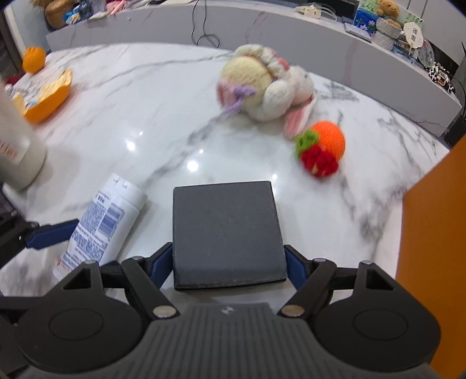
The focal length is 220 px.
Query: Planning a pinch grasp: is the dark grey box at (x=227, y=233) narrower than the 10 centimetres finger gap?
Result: Yes.
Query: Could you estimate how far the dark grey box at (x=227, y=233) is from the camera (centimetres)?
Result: It's roughly 12.0 centimetres from the lens.
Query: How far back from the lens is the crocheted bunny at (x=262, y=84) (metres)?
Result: Depth: 0.180 metres.
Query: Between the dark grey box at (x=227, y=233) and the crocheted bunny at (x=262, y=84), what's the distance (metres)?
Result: roughly 0.140 metres
